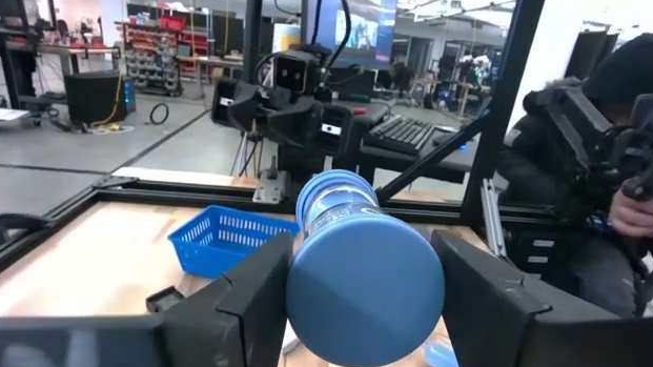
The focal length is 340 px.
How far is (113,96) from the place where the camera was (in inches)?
153.86

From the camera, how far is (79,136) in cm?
351.9

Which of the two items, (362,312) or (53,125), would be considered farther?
(53,125)

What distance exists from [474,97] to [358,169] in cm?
397.3

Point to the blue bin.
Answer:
(219, 240)

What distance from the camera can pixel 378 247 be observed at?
8.8 cm

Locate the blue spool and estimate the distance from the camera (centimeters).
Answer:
[363, 276], 8.8 centimeters

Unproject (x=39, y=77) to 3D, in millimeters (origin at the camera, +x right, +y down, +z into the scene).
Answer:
(-3315, -1226, 3949)

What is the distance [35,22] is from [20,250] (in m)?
4.313

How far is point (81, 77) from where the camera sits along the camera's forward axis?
3.586 meters

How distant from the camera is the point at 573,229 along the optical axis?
0.716m

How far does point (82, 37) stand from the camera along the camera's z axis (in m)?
4.343

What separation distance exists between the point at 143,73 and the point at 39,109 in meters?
1.374

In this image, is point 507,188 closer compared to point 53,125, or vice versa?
point 507,188

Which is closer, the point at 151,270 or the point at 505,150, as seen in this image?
the point at 151,270

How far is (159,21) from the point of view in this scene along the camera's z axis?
4.591 m

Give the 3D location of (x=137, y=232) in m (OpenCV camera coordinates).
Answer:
(-0.301, 0.079, 0.542)

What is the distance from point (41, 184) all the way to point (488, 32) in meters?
4.785

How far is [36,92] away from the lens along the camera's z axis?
3888 millimetres
